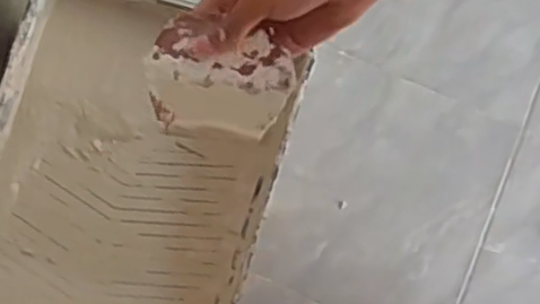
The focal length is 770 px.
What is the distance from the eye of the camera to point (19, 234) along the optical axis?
72.3cm

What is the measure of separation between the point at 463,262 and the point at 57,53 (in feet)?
2.467

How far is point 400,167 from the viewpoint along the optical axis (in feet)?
4.166

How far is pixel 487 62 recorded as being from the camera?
132.2cm

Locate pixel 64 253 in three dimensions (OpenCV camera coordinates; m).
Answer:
(-0.200, 0.099, 0.727)

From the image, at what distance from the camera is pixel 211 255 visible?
29.29 inches

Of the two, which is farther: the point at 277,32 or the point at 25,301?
the point at 25,301

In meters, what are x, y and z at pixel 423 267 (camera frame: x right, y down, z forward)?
(0.229, 0.178, 1.239)

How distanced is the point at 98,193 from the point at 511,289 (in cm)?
74.2

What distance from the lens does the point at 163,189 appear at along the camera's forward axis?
0.751 meters

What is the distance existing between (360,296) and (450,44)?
436 millimetres

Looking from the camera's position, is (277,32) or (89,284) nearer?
(277,32)

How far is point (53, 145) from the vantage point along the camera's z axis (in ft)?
2.425

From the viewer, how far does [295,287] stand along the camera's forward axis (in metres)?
1.202

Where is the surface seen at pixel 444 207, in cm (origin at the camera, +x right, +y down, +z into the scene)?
(26.4, 8.7, 125.9)

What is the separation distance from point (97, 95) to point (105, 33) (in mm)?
63

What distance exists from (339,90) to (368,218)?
0.705ft

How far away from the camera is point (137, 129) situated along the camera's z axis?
2.465ft

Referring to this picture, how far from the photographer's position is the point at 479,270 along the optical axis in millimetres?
1243

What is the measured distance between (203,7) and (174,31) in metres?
0.026
